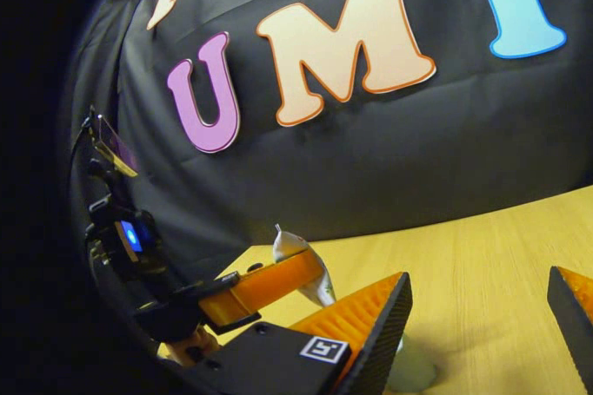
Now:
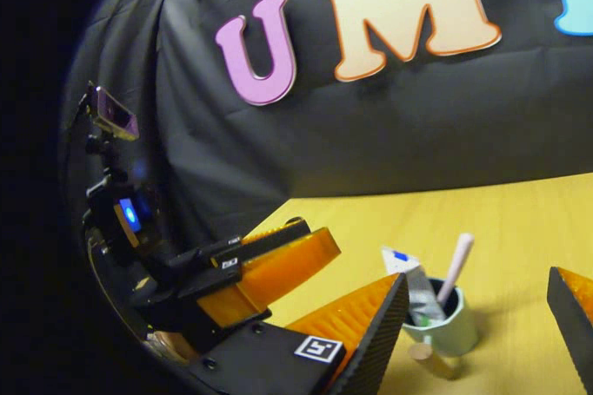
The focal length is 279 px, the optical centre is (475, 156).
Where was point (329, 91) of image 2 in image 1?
[273, 137]
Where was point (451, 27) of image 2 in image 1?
[385, 63]
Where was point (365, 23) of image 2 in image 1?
[302, 64]
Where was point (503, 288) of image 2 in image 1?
[459, 327]
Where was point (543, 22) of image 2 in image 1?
[478, 48]
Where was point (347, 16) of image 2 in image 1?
[284, 59]
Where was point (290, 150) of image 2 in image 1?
[244, 197]
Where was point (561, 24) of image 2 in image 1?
[496, 49]
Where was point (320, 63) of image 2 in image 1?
[262, 108]
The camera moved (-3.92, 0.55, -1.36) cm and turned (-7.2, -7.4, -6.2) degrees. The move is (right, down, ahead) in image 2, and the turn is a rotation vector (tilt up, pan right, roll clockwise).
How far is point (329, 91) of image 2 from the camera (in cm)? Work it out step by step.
Same point in image 1: (273, 137)
Lens distortion: too large to triangulate
Depth by eye ~ 56.1 cm
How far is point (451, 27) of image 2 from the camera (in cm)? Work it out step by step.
Same point in image 1: (385, 63)
Lens distortion: too large to triangulate
Depth by eye ~ 51.3 cm
